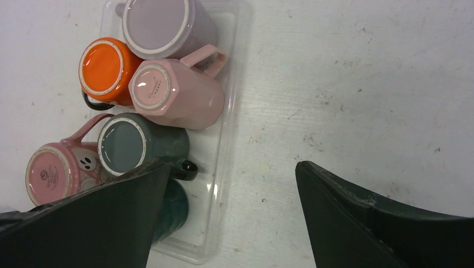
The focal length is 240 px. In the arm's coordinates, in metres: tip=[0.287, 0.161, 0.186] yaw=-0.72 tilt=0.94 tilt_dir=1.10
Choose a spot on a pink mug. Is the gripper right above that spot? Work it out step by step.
Pink mug: pixel (176, 93)
Where the gripper would land: (276, 150)
Offset right in the picture ~ -0.083 m
Offset up in the picture ~ 0.061 m
Picture right, in the arm's axes = (cos(yaw), sin(yaw)) = (cos(-0.72), sin(-0.72)) = (0.752, -0.659)
Picture up, in the arm's axes = (-sin(yaw), cos(yaw)) = (0.659, 0.752)
Move = offset right * picture right + offset up * picture up = -0.083 * (0.752, -0.659) + 0.061 * (0.659, 0.752) = (-0.022, 0.101) m
Target = tip + move = (0.287, 0.161) + (-0.022, 0.101) = (0.265, 0.262) m
Length of the move = sqrt((-0.022)**2 + 0.101**2) = 0.103 m
Lined up (within 0.02 m)? 0.103 >= 0.02, so no
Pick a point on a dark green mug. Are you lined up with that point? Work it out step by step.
Dark green mug: pixel (137, 140)
Where the gripper would land: (276, 150)
Offset right in the picture ~ -0.148 m
Offset up in the picture ~ 0.013 m
Picture right, in the arm's axes = (cos(yaw), sin(yaw)) = (cos(-0.72), sin(-0.72)) = (0.752, -0.659)
Picture up, in the arm's axes = (-sin(yaw), cos(yaw)) = (0.659, 0.752)
Move = offset right * picture right + offset up * picture up = -0.148 * (0.752, -0.659) + 0.013 * (0.659, 0.752) = (-0.103, 0.107) m
Target = tip + move = (0.287, 0.161) + (-0.103, 0.107) = (0.184, 0.268) m
Length of the move = sqrt((-0.103)**2 + 0.107**2) = 0.149 m
Lined up (within 0.02 m)? 0.149 >= 0.02, so no
